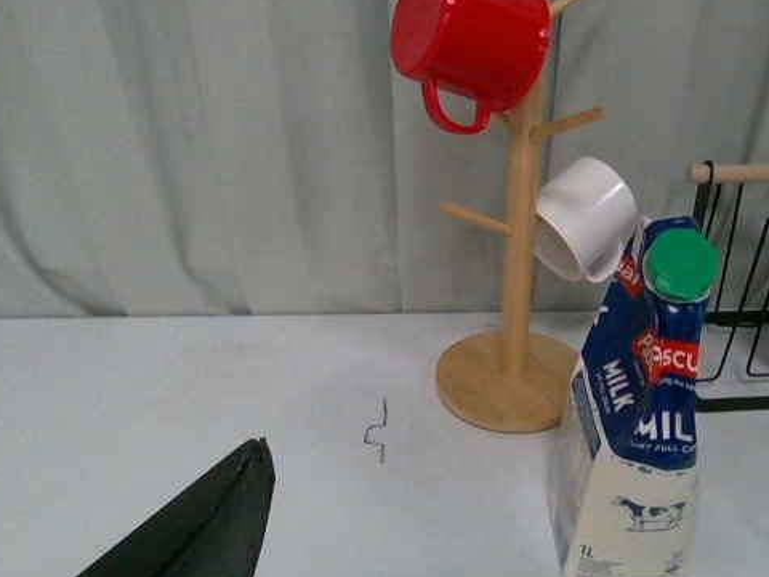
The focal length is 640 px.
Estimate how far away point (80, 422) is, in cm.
48.8
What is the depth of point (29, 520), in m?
0.41
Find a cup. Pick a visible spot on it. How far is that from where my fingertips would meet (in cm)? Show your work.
Where the fingertips would meet: pixel (520, 446), depth: about 10.2 cm
Cup: pixel (470, 32), depth: about 33.2 cm
Forward = object depth - fingertip depth = 33.2 - 10.2 = 23.0 cm
Right of the fingertips: about -0.6 cm
Down from the fingertips: about -16.6 cm
Distance = sqrt(forward^2 + right^2 + down^2) = sqrt(23.0^2 + (-0.6)^2 + (-16.6)^2) = 28.4 cm
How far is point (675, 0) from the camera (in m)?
0.45
